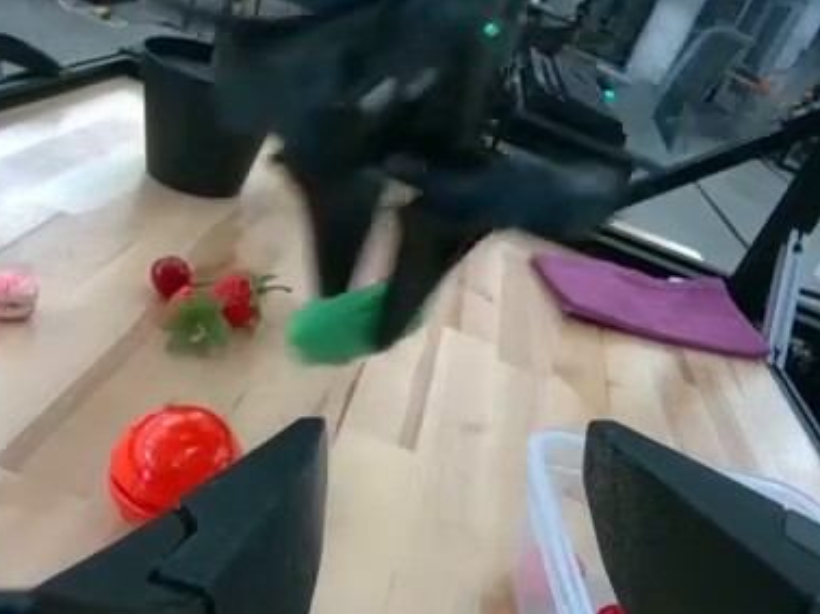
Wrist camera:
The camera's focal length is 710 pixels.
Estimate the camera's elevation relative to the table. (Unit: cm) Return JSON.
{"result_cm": 24.5}
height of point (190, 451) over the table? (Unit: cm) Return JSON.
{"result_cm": 3.8}
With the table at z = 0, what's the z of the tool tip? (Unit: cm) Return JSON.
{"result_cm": 17.9}
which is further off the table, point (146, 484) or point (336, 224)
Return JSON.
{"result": "point (336, 224)"}
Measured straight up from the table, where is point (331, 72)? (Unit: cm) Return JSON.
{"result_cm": 19.5}
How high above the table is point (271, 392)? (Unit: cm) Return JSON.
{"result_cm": 0.0}
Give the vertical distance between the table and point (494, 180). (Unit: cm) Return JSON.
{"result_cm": 17.9}
